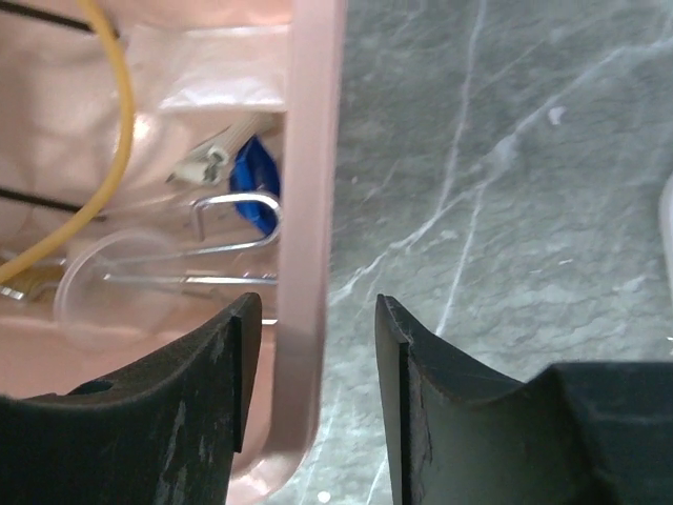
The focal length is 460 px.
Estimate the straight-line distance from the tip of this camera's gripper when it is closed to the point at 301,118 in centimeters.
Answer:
6.1

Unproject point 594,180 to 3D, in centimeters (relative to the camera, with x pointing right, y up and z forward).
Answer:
(14.2, 4.0, 25.0)

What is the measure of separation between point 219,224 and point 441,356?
0.196 meters

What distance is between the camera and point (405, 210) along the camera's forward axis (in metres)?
0.263

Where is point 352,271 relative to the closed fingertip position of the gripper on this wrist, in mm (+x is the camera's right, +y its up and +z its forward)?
(16, 7, 121)

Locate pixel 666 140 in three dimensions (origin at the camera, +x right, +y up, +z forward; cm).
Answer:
(17.8, 6.1, 24.4)

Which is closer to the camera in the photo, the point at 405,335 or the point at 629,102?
the point at 405,335

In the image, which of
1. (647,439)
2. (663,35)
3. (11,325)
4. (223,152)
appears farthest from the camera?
(11,325)

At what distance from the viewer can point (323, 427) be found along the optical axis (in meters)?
0.283

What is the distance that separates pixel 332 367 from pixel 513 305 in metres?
0.113

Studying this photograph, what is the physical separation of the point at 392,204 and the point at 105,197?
165mm

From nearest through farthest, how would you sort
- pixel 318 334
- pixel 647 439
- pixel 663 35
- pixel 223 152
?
pixel 647 439 < pixel 318 334 < pixel 223 152 < pixel 663 35

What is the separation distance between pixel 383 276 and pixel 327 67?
16.4cm

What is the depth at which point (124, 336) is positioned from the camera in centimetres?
25.0

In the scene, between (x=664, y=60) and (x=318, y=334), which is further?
(x=664, y=60)

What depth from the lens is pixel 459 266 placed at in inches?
10.37

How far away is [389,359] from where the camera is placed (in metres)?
0.118

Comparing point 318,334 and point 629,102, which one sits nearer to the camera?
point 318,334

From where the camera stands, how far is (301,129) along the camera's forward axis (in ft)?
0.398

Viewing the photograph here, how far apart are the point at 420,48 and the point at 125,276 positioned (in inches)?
8.14

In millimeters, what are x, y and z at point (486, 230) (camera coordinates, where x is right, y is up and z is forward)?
(85, 12, 260)

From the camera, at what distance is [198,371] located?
9.1cm

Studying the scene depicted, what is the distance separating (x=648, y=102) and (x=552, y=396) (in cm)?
27.0

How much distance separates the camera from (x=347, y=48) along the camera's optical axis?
0.256 meters

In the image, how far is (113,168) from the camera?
0.264 meters

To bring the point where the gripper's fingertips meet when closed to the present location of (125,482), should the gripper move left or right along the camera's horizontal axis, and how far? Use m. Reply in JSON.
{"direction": "left", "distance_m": 0.022}

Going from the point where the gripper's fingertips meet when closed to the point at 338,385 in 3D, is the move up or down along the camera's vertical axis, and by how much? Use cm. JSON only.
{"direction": "down", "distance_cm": 6.3}
